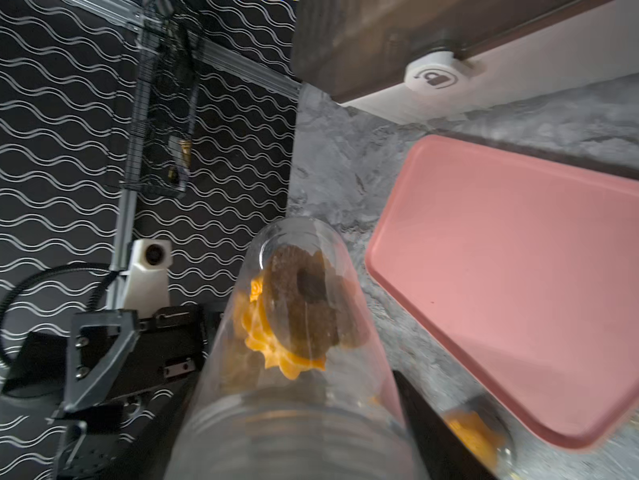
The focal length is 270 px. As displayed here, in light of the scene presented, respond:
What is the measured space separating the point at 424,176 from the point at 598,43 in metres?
0.206

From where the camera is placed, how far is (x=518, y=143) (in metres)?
0.318

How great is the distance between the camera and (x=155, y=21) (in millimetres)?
564

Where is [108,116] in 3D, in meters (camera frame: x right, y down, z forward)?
(-0.473, -0.258, 0.556)

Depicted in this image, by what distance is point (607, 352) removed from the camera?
250 millimetres

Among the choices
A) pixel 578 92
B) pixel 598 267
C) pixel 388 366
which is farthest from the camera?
pixel 578 92

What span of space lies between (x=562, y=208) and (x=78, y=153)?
80.2 centimetres

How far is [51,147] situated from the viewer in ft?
1.645

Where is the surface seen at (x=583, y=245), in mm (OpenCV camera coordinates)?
(239, 4, 267)

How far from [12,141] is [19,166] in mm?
46

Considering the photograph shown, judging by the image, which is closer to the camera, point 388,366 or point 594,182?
point 388,366

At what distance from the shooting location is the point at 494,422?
1.005 feet

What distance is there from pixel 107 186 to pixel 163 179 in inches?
4.53

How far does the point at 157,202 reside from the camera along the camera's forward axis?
0.629 metres

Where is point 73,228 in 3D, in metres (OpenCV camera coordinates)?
(-0.523, -0.023, 0.525)

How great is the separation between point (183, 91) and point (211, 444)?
76.9 cm

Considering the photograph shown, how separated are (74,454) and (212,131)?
0.658 metres

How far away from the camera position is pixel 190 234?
2.230ft

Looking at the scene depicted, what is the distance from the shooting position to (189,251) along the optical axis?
680 millimetres

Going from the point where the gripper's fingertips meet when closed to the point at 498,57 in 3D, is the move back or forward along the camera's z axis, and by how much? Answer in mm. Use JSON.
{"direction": "forward", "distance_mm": 143}

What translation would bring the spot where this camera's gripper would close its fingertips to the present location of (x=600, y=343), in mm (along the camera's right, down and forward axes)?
(246, 33, 157)

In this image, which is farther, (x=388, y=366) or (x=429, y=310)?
(x=429, y=310)

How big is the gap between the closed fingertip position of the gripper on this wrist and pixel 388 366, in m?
0.032

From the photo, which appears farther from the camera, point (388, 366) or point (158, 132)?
point (158, 132)

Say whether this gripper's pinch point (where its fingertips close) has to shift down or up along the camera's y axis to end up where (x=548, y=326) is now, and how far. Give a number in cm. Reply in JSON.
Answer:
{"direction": "down", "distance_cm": 2.9}

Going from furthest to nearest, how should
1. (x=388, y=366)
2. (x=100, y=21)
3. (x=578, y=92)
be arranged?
(x=100, y=21), (x=578, y=92), (x=388, y=366)

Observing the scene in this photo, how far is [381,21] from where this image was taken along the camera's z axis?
0.236 meters
